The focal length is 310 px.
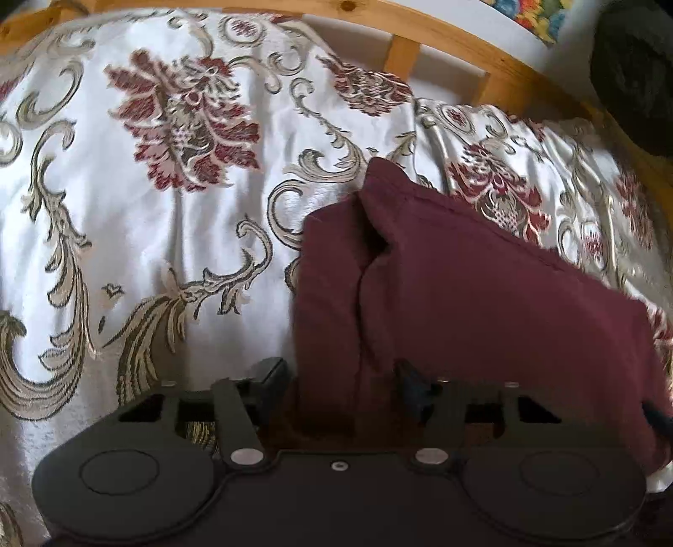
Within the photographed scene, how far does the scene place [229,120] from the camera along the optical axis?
0.236 meters

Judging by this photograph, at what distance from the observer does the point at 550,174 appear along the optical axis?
35.0cm

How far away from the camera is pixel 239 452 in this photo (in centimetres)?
5.9

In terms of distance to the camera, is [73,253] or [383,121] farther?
[383,121]

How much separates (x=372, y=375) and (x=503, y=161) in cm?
35.0

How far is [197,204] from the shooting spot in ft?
0.638

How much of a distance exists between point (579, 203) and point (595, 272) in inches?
4.31

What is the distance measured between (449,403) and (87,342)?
0.149 meters

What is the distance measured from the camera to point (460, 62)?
40.8 centimetres

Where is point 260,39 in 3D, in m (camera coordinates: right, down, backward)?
(-0.097, -0.305, -0.283)

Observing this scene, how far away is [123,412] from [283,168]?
0.232 m

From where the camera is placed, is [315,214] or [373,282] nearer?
[373,282]

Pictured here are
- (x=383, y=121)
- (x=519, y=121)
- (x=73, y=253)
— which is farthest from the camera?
(x=519, y=121)

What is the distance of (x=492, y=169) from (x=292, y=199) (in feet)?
0.811

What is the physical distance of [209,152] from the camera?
216 mm

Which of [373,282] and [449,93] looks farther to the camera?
[449,93]

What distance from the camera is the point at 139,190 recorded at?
15.7 cm

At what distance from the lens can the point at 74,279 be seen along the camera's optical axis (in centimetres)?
11.8

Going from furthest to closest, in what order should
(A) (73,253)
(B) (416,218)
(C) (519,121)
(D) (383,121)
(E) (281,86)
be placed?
1. (C) (519,121)
2. (D) (383,121)
3. (E) (281,86)
4. (B) (416,218)
5. (A) (73,253)

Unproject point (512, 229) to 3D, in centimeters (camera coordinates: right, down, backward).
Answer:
(18.9, -6.7, -30.6)

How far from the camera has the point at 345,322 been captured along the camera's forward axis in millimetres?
163

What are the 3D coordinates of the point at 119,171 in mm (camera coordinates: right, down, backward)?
(-138, -75, -151)

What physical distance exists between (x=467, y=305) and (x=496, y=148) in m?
0.315
